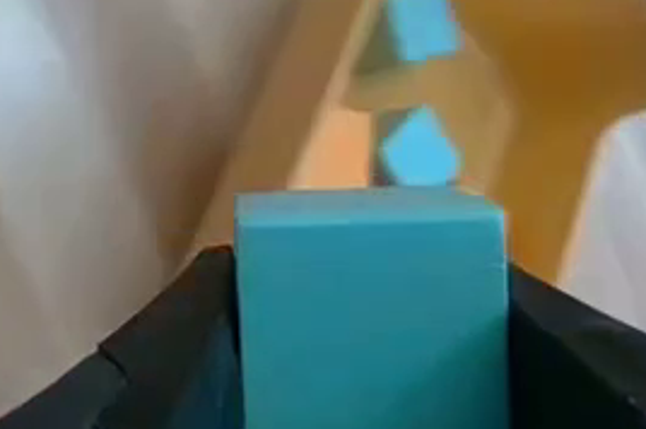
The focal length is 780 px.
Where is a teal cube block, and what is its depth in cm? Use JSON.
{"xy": [413, 37], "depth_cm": 29.1}
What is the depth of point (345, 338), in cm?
8.5
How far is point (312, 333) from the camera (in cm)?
8.5
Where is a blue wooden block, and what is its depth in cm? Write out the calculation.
Pixel: (372, 266)
Opposite edges: (241, 333), (506, 323)
Apparent size = √((506 − 241)² + (333 − 323)²) = 265 px
Physical size ≈ 2.9 cm
Depth = focal length × physical size ÷ apparent size = 780 × 2.9 ÷ 265 = 8.5 cm
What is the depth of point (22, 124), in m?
0.248
